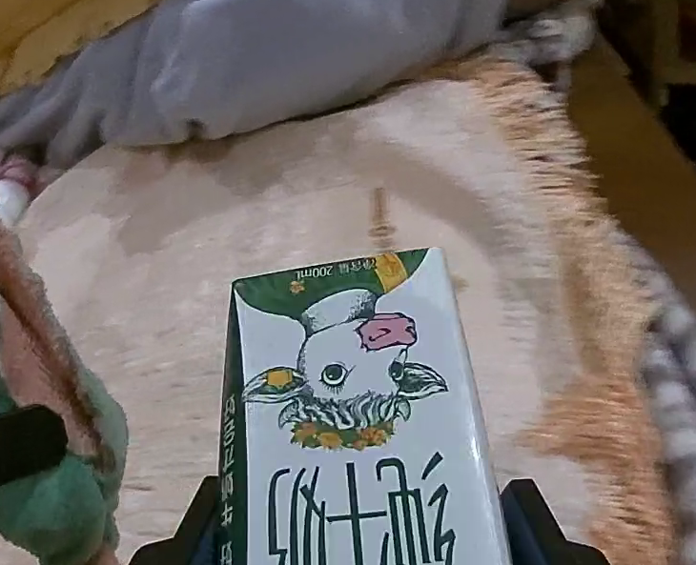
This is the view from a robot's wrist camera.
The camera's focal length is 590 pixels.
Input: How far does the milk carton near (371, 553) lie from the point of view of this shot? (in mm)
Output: 82 mm.
